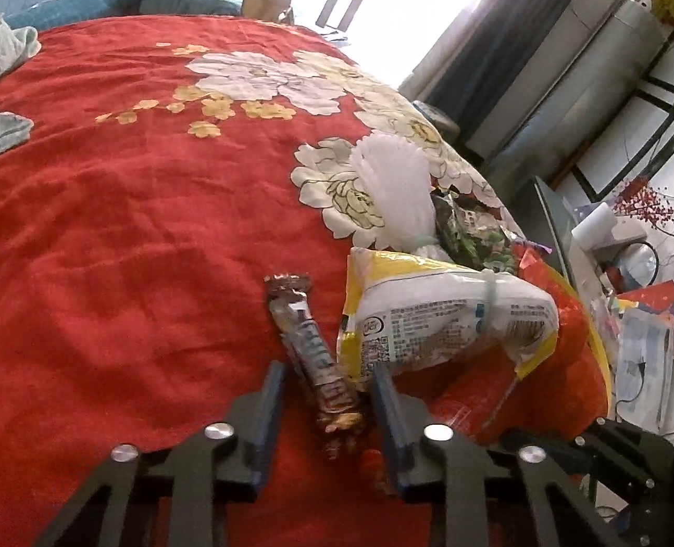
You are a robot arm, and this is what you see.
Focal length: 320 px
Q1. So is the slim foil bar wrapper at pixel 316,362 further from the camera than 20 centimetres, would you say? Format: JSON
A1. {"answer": false}

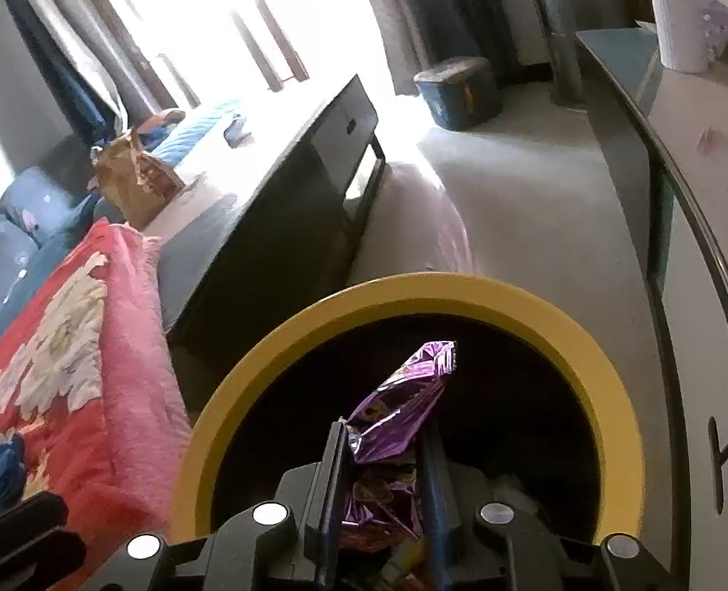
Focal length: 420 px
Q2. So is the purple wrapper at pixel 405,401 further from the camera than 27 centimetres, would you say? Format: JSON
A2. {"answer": false}

